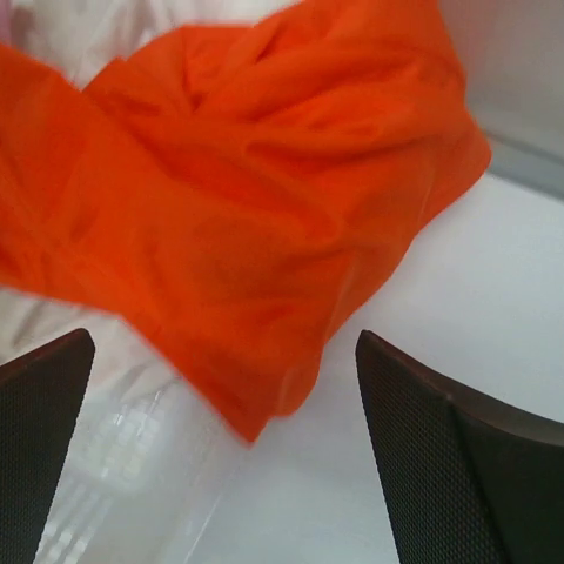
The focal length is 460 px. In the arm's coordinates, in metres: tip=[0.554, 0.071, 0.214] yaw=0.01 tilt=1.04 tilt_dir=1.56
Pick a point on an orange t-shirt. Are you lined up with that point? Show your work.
Orange t-shirt: pixel (216, 200)
Going straight down, the gripper lands at: (221, 344)
Offset right in the image ≈ -0.004 m
Offset up in the image ≈ 0.068 m
Image right, in the arm's axes = (cos(yaw), sin(yaw)) = (cos(0.01), sin(0.01)) = (1.000, 0.010)
Image up, in the arm's axes = (-sin(yaw), cos(yaw)) = (-0.010, 1.000)
Move = offset right × image right + offset up × image up = -0.004 × (1.000, 0.010) + 0.068 × (-0.010, 1.000) = (-0.005, 0.068) m
Target = tip + move = (0.554, 0.071) + (-0.005, 0.068) = (0.549, 0.139) m
Distance to move = √((-0.005)² + 0.068²) = 0.068 m
Lined up (within 0.02 m)? 0.068 ≥ 0.02, so no
